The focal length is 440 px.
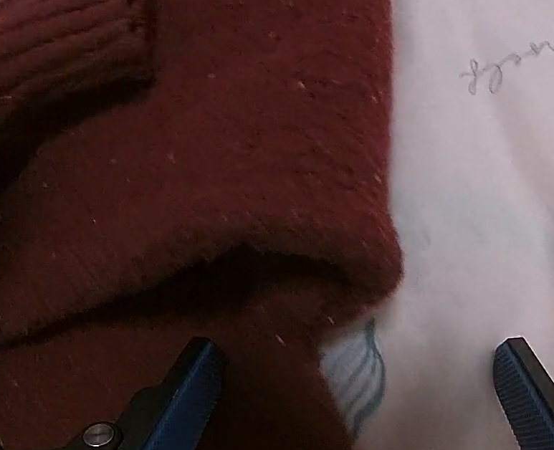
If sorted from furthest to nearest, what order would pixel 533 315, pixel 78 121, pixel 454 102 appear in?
1. pixel 78 121
2. pixel 454 102
3. pixel 533 315

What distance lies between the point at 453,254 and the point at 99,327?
0.115 meters

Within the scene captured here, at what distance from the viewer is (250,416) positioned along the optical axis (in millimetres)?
116

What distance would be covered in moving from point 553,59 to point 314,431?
15.4cm

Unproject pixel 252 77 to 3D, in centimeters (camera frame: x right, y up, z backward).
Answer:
(-0.9, 4.6, -13.5)

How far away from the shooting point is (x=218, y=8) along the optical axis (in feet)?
0.494

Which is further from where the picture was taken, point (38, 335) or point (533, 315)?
point (38, 335)

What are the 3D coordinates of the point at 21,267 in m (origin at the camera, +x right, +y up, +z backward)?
(-0.097, -0.015, -0.147)

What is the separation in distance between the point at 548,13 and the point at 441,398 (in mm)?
154

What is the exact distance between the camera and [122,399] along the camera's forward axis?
0.416ft

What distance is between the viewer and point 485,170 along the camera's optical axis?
12.8cm

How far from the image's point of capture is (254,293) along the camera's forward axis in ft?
0.414

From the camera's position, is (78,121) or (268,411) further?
(78,121)

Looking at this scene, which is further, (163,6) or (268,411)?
(163,6)

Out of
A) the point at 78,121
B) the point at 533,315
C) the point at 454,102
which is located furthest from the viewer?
the point at 78,121

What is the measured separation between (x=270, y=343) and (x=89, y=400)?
0.066 metres

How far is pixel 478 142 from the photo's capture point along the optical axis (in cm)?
13.2

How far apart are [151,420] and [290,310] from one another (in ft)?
0.172

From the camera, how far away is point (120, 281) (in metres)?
0.128

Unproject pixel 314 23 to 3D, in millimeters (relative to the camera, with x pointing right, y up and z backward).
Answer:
(10, 65, -132)

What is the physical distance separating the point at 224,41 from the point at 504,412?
0.145 meters

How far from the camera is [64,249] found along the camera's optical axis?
0.460ft

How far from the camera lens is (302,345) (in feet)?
0.396
